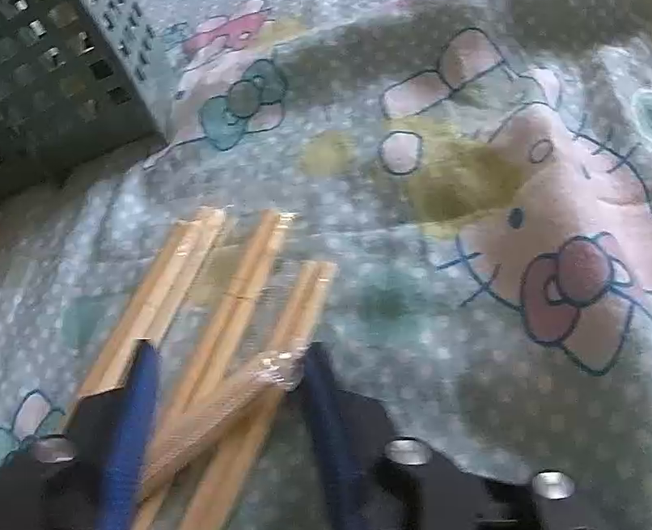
So how far is pixel 296,375 from pixel 256,254 in cm? Return JSON.
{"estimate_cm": 4.4}

Estimate the camera's range to pixel 256,254. Measure in cm. Return JSON.
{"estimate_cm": 14.7}

Pixel 467,457 vs pixel 251,307: is the first one farther from the camera? Return JSON.
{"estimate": false}

